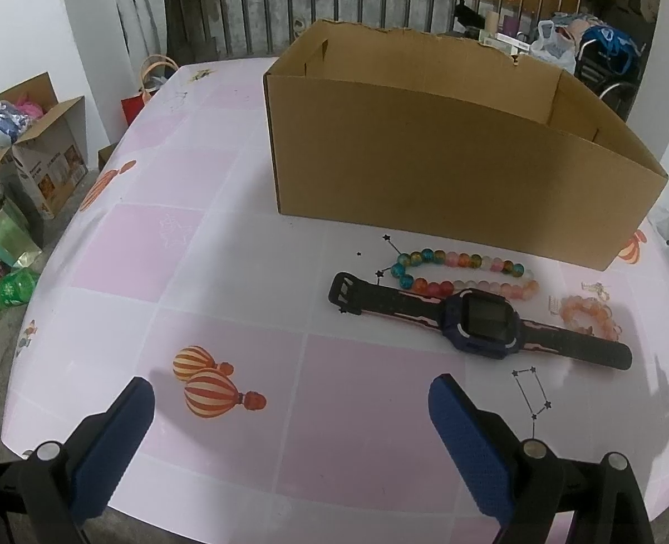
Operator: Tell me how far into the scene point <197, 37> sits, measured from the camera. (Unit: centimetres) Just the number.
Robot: 184.3
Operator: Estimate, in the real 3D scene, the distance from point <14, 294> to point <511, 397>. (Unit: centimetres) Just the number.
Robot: 114.5
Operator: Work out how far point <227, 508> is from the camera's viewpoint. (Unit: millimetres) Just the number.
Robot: 136
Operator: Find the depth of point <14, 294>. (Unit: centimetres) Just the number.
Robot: 66.8
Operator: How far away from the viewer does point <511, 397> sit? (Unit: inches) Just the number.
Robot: 7.0
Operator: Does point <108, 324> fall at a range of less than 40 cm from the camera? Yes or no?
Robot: Yes.
